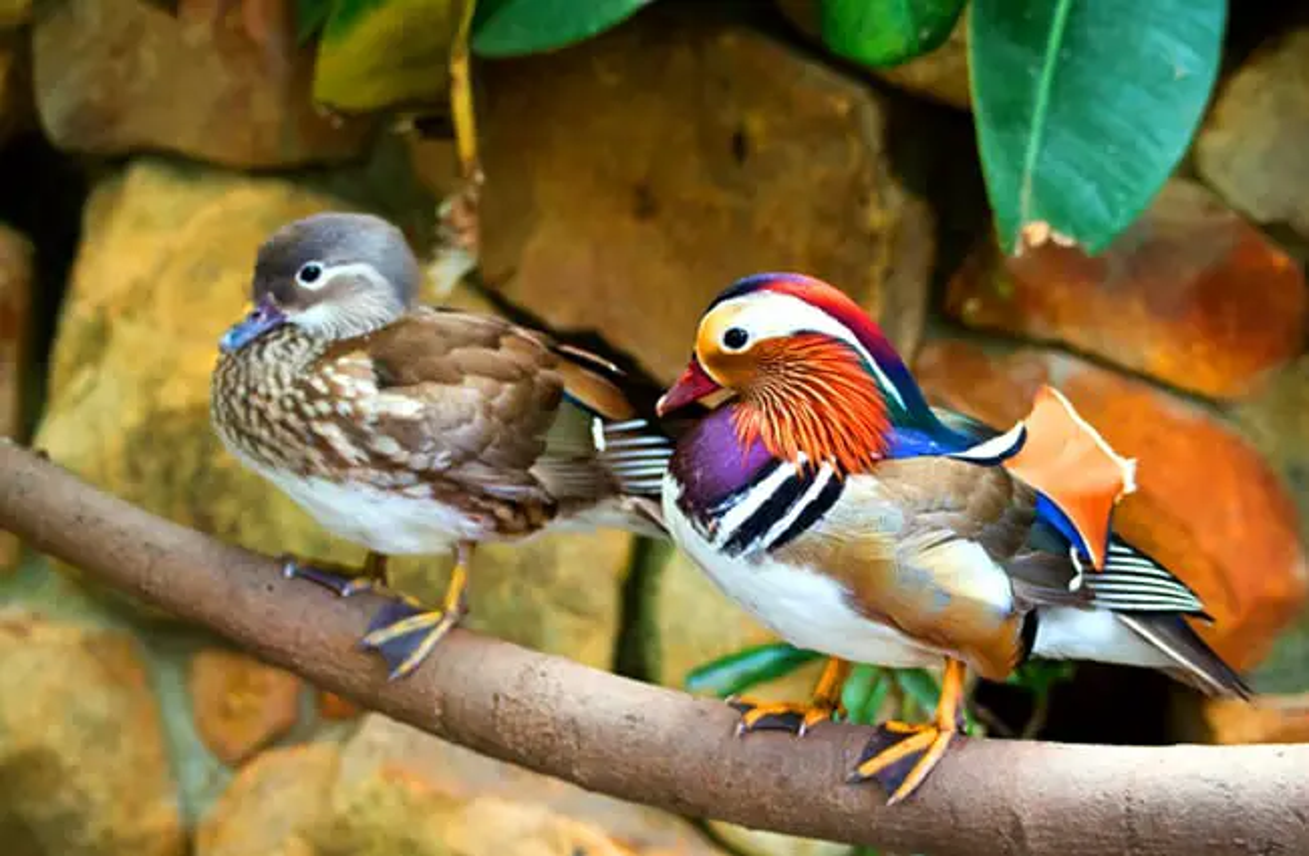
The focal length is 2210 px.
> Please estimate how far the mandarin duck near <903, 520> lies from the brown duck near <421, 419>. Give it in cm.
About 35.9 cm.
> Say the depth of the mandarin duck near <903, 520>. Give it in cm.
Approximately 123.0 cm.
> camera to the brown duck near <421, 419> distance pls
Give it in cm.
I'd say 143.4 cm.
